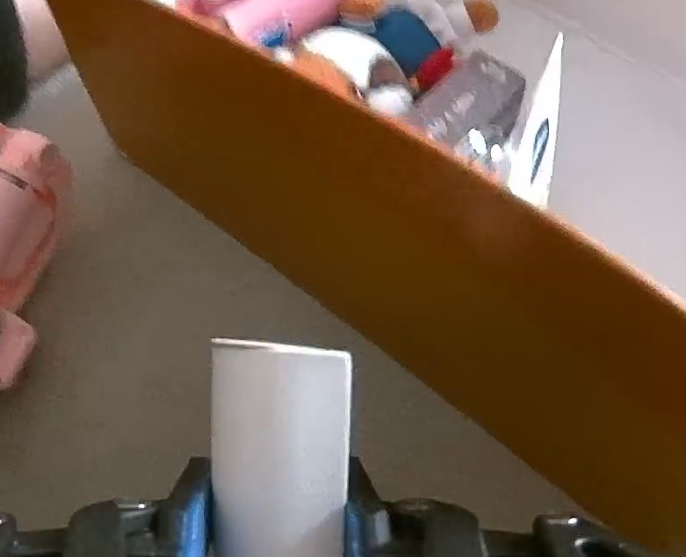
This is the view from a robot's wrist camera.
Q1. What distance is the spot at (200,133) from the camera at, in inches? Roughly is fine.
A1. Roughly 8 inches from the viewpoint.

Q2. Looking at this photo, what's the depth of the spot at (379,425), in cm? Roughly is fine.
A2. Around 22 centimeters.

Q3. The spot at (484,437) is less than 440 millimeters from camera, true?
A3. Yes.

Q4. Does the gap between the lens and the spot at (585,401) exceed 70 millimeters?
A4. Yes.

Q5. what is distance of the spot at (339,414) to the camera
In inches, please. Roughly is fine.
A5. About 4 inches.

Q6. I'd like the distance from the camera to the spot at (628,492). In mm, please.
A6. Approximately 175 millimeters.

